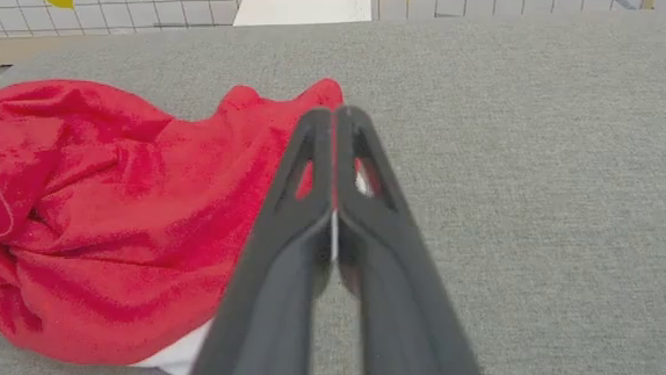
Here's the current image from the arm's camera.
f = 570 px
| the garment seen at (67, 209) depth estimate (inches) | 11.0 |
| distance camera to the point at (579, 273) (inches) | 10.6 |
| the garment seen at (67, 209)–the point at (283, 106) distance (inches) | 5.2 |
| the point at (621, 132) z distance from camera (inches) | 13.1 |
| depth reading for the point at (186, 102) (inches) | 15.2 |
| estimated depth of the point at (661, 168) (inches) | 12.2 |
